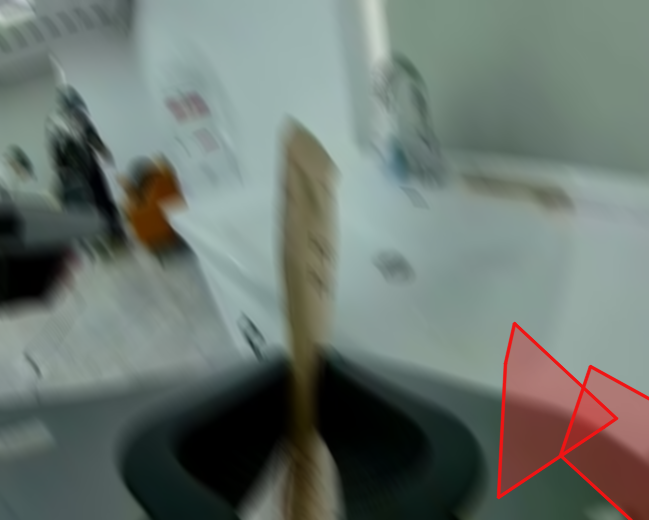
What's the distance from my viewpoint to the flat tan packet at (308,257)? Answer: In camera coordinates, the flat tan packet at (308,257) has a depth of 107 mm.
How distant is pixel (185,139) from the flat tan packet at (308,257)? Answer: The estimated distance from pixel (185,139) to the flat tan packet at (308,257) is 1640 mm.
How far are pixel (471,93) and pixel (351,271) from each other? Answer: Going straight from pixel (471,93) to pixel (351,271) covers 541 mm.
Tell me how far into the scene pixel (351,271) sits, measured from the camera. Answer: The photo places pixel (351,271) at a depth of 598 mm.
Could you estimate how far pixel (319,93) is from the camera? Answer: The estimated depth of pixel (319,93) from the camera is 748 mm.
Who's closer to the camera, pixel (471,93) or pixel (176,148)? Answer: Between pixel (471,93) and pixel (176,148), the one closer to the camera is pixel (471,93).
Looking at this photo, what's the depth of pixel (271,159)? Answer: Pixel (271,159) sits 1146 mm from the camera.
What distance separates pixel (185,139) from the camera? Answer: The photo places pixel (185,139) at a depth of 1378 mm.
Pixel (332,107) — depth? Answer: The camera is separated from pixel (332,107) by 743 mm.
